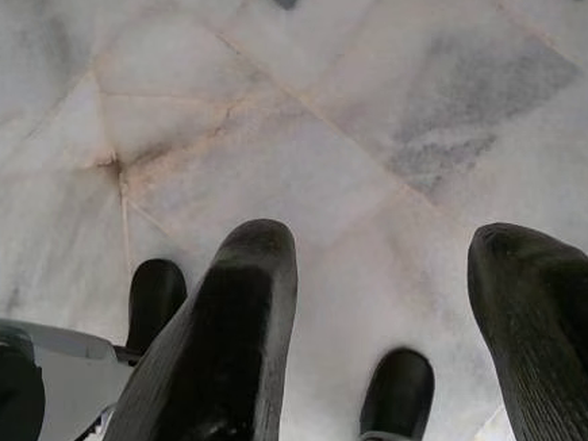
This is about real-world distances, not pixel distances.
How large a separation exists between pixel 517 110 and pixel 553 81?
5.8 cm

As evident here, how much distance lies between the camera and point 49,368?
1.218 ft

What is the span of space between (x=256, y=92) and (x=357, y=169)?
16.4 cm

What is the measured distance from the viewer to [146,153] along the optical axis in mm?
704

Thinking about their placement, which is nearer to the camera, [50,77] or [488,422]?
[488,422]

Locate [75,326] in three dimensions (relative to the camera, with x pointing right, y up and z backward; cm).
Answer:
(-27.2, -13.2, -68.8)

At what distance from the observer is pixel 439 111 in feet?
2.190

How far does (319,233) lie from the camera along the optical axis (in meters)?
0.667

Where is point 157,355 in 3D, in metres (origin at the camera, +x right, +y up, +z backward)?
(-0.019, -0.019, -0.077)

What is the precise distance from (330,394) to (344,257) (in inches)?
6.27

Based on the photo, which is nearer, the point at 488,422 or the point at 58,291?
the point at 488,422

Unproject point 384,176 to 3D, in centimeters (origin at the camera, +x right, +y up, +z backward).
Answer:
(11.0, 5.3, -66.5)

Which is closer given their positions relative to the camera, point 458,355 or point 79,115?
point 458,355

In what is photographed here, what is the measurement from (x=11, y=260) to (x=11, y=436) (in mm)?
438

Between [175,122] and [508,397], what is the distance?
66.1 cm

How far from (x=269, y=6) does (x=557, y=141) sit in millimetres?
400

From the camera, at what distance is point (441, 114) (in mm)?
667

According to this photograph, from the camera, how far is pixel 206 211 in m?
0.686

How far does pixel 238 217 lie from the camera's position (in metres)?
0.680

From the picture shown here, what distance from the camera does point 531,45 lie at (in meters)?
0.666

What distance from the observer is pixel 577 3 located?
0.666m
